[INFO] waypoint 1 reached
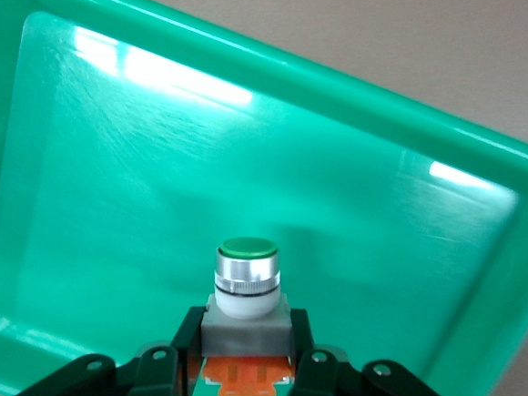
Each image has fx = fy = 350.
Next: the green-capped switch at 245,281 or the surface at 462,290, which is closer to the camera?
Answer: Looks like the green-capped switch at 245,281.
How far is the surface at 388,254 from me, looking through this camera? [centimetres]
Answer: 20.9 centimeters from the camera.
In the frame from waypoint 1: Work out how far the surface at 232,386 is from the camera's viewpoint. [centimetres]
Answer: Somewhere near 14.1 centimeters.
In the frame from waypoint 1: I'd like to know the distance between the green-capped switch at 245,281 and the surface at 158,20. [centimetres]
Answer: About 12.7 centimeters apart.
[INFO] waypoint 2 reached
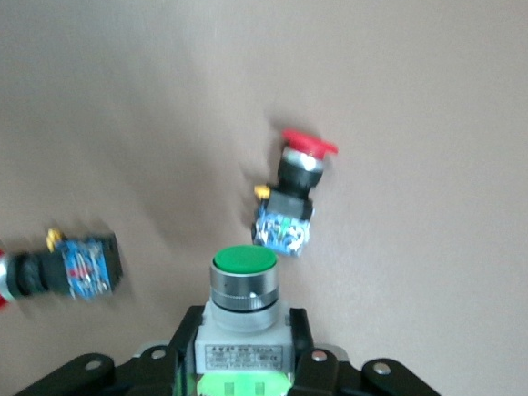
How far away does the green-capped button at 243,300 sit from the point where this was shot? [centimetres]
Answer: 12.5 centimeters.
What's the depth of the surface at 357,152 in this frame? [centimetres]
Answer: Estimated at 24.9 centimeters.
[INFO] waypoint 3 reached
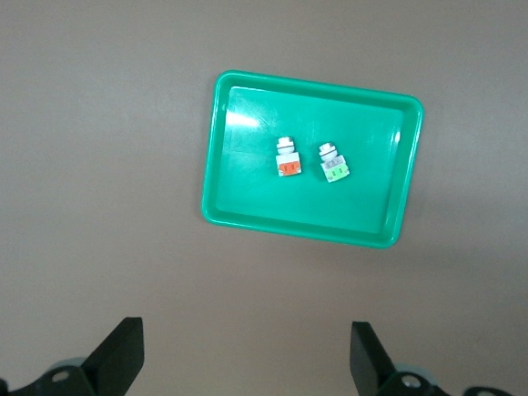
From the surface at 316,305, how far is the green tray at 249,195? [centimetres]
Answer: I'd say 23.6 centimeters.
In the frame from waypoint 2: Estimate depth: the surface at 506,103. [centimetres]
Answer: It's about 25.3 centimeters away.
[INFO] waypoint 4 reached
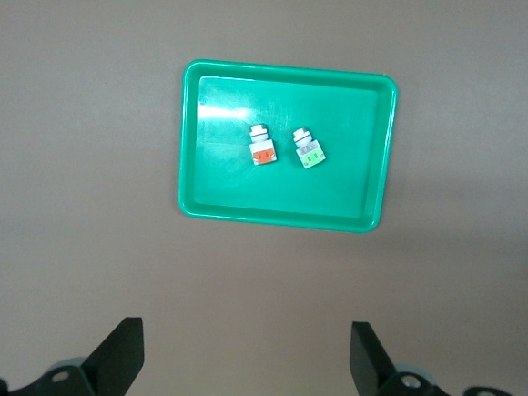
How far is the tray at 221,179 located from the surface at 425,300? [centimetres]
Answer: Around 42.5 centimeters.
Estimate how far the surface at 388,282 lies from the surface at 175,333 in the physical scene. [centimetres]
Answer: About 40.2 centimeters, straight-line.
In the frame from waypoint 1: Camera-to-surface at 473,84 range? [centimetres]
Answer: 18.6 centimeters, roughly.
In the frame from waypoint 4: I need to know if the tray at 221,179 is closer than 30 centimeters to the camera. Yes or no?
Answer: no
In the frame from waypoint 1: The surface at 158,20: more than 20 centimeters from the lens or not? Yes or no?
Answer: no
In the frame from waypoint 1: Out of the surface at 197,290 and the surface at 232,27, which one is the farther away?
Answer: It's the surface at 197,290.
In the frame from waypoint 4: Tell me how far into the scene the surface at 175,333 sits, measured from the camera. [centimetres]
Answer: About 65.6 centimeters.
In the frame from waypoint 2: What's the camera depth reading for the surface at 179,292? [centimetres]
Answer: Approximately 25.4 centimeters.
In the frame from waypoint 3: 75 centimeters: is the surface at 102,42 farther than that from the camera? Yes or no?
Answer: no
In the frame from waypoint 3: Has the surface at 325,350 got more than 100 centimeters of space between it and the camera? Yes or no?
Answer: no
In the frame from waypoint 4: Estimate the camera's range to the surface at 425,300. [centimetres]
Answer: It's roughly 62.6 centimeters from the lens.
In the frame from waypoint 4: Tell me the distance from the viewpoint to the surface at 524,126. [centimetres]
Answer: Its depth is about 57.1 centimeters.
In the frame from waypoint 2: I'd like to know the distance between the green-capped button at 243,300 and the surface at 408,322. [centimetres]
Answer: Straight line: 20.7 centimeters.
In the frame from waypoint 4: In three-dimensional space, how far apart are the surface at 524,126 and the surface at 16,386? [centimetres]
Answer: About 104.6 centimeters apart.
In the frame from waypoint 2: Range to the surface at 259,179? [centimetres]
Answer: It's 24.6 centimeters away.
